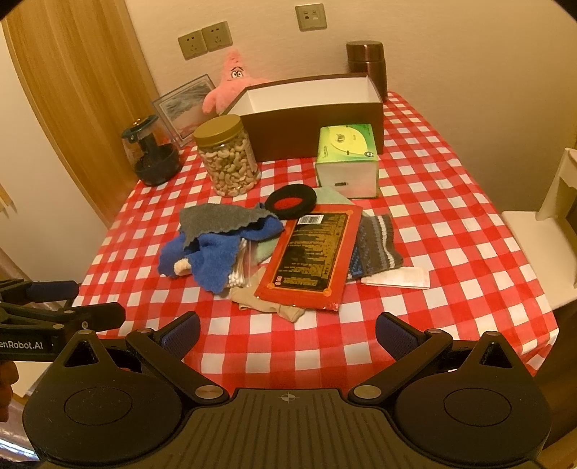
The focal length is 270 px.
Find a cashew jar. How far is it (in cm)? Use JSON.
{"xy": [229, 161], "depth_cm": 46.7}
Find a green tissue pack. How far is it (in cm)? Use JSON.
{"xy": [348, 159], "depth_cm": 38.8}
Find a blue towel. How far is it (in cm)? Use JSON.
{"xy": [212, 260], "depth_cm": 35.0}
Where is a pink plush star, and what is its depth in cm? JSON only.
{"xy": [234, 83], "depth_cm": 67.3}
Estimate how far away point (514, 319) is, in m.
0.242
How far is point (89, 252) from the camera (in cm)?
60.2
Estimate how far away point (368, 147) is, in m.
0.398
